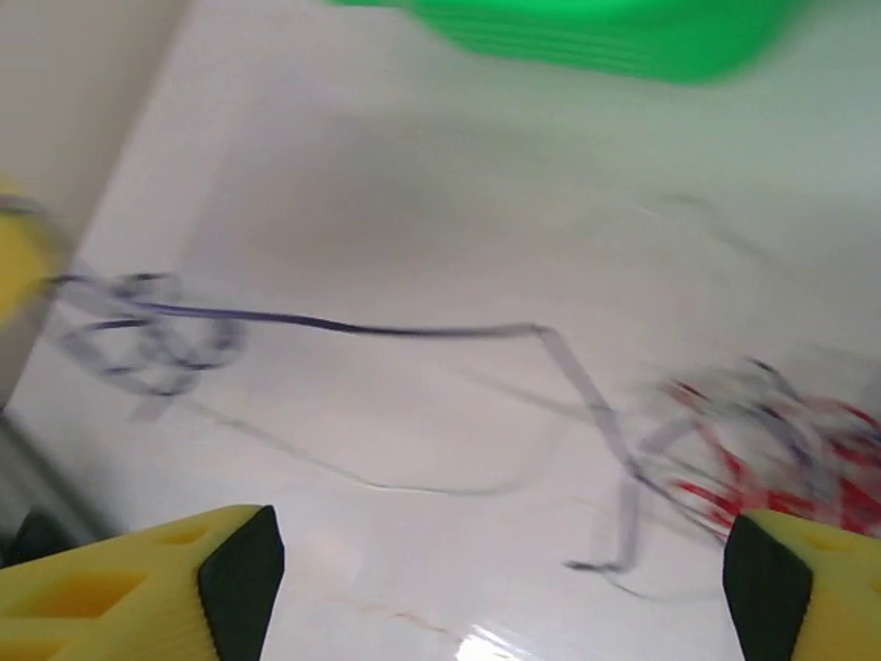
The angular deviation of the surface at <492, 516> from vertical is 90°.
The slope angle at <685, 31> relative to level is 73°.
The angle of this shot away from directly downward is 41°.
